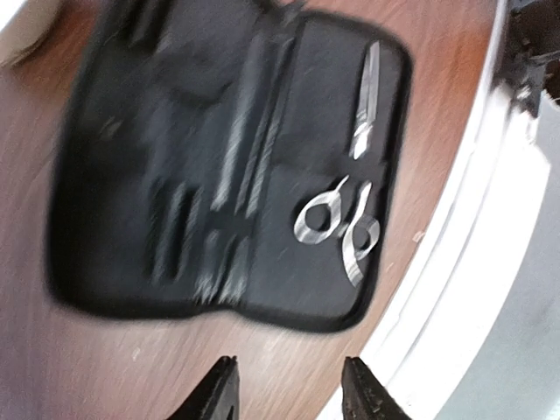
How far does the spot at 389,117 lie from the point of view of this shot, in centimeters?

18.8 centimeters

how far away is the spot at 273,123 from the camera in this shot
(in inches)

6.9 inches

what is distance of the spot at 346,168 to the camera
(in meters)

0.185 meters

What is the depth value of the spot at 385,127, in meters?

0.188 meters

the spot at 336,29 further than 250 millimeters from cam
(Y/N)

N

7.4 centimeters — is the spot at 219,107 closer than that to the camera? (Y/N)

N

